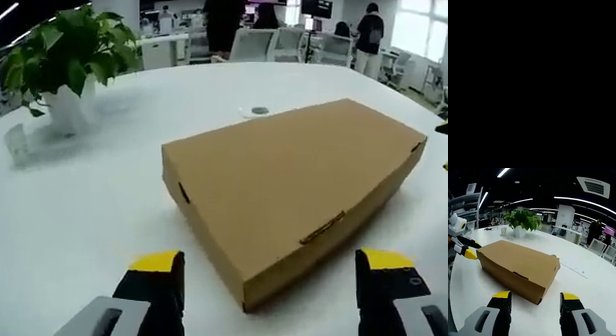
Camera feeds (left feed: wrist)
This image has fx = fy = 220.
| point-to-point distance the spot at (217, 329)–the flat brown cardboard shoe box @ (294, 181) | 14.5 cm |
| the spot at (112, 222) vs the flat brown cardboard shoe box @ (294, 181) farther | the spot at (112, 222) |
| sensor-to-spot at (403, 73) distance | 305.7 cm |
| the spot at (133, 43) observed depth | 47.1 cm |
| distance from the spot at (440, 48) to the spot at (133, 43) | 542.5 cm |
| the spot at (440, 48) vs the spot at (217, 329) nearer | the spot at (217, 329) |
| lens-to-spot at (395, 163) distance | 15.9 cm |
